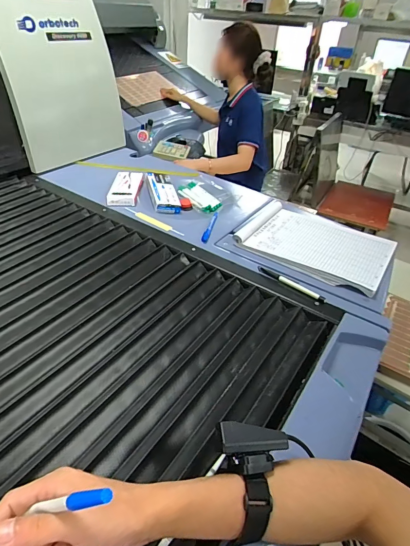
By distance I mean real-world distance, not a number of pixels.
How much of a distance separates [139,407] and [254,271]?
0.36 meters

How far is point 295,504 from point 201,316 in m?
0.33

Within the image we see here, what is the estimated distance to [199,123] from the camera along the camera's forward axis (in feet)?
7.25

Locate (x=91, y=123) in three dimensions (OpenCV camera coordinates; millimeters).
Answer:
(-360, -476, 1103)

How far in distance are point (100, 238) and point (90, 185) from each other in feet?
0.88

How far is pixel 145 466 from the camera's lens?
1.386ft

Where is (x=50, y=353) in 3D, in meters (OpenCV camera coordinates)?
(-0.236, 0.122, 0.530)

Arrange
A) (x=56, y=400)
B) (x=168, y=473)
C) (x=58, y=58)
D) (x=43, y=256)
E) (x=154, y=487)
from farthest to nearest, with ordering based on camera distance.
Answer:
(x=58, y=58) → (x=43, y=256) → (x=56, y=400) → (x=168, y=473) → (x=154, y=487)

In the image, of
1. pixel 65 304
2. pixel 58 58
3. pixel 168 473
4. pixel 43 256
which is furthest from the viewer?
pixel 58 58

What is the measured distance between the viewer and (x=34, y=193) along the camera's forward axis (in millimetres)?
949

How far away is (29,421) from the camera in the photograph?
449 millimetres

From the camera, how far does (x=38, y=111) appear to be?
3.322 ft

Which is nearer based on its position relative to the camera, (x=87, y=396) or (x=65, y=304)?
(x=87, y=396)

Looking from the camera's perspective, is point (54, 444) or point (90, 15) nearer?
point (54, 444)

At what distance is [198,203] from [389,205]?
4.911 ft

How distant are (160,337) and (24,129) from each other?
31.00 inches

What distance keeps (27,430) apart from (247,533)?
290 millimetres

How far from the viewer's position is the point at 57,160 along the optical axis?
109.9cm

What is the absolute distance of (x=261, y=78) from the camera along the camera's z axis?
170.2 centimetres

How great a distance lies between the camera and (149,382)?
1.674 feet

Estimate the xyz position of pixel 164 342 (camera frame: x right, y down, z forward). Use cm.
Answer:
(-6.6, 11.3, 56.6)

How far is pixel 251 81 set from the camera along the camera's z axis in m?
1.69

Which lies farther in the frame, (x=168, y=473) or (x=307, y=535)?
(x=168, y=473)
